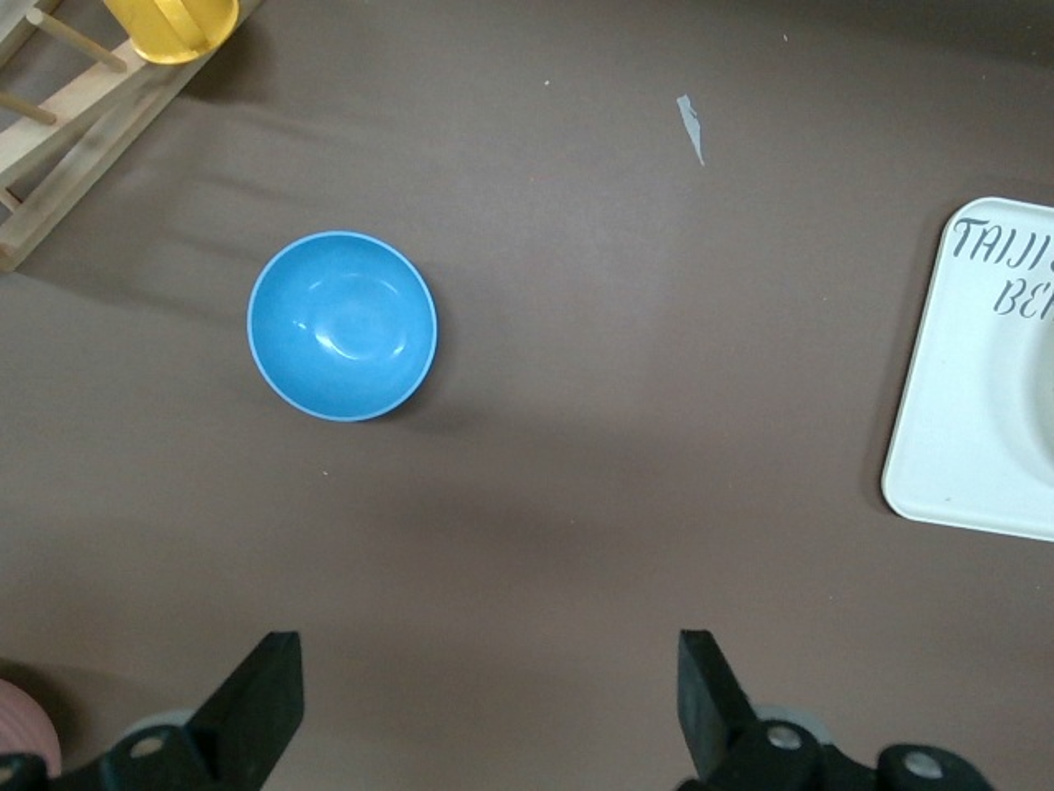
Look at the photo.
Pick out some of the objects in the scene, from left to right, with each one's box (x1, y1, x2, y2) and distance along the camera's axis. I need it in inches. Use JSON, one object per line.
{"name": "wooden dish rack", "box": [0, 0, 212, 272], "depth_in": 17.0}
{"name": "blue bowl", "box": [247, 231, 438, 422], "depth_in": 19.5}
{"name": "white paper scrap", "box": [677, 94, 705, 166], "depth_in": 19.3}
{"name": "white rectangular tray", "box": [883, 198, 1054, 541], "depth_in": 20.9}

